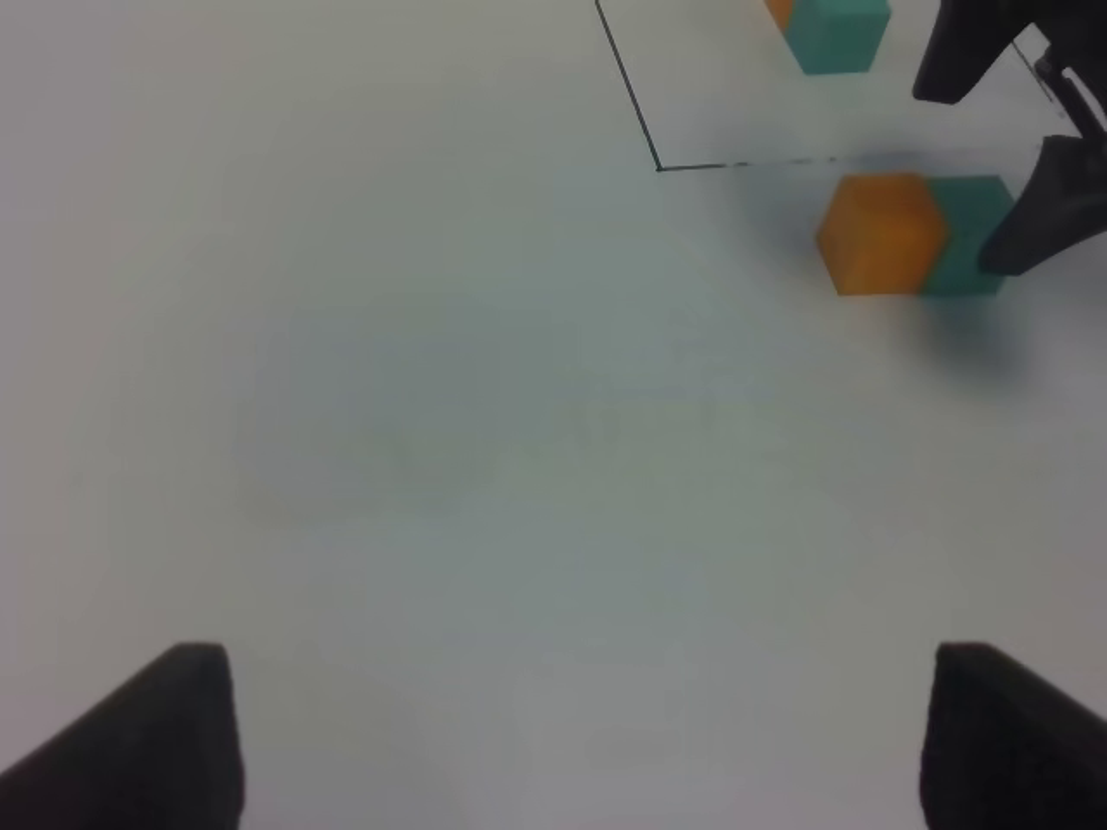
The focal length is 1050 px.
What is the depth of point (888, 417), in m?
0.45
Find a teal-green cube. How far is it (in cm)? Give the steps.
Location: (974, 203)
Edge pixels: (965, 294), (971, 177)
Size in the image = √((971 − 965)² + (294 − 177)²) = 117 px
Real size ≈ 5.4 cm
Distance from the camera = focal length × real size / size in the image = 1050 × 5.4 / 117 = 48.5 cm
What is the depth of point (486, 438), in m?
0.42
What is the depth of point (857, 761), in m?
0.36
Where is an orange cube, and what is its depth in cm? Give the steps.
Location: (886, 232)
Edge pixels: (819, 235), (948, 235)
Size in the image = 948 − 819 = 129 px
Real size ≈ 6.2 cm
Distance from the camera = focal length × real size / size in the image = 1050 × 6.2 / 129 = 50.5 cm
